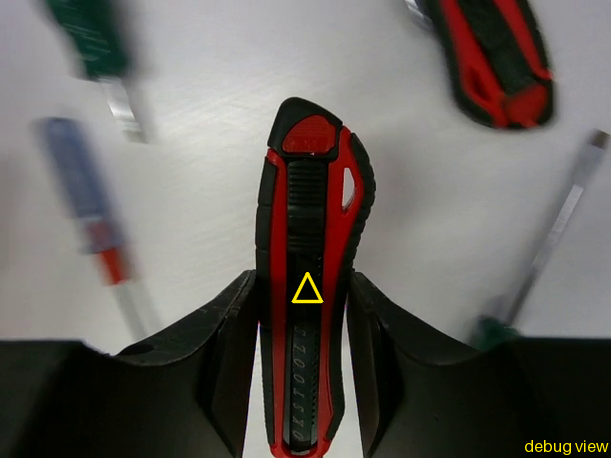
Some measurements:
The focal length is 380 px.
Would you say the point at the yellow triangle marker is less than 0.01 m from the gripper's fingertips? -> no
